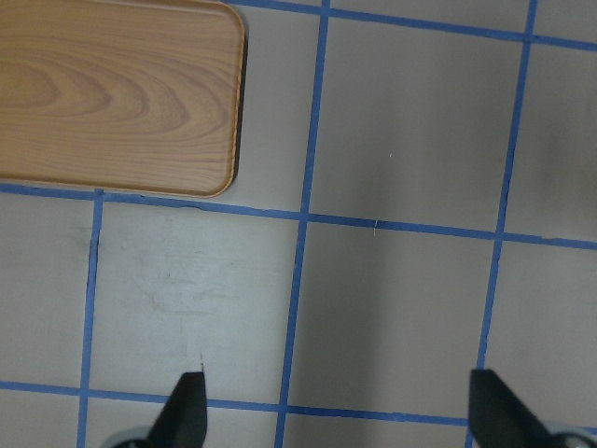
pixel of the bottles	Can't see any bottles.
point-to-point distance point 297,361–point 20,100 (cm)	44.6
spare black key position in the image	Not found.
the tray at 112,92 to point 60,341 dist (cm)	30.1
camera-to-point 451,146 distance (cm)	51.9
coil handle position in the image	Not in frame.
